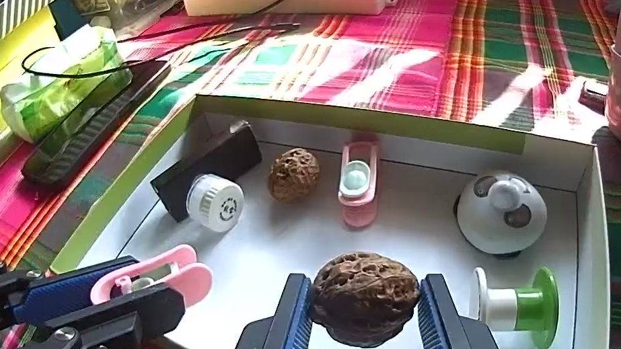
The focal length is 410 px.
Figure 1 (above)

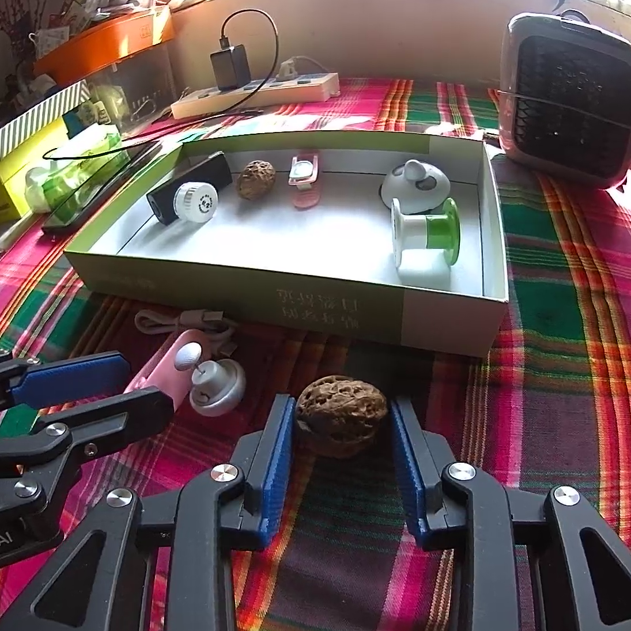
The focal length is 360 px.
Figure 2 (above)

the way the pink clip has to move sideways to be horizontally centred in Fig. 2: right.
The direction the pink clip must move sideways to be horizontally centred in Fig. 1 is right.
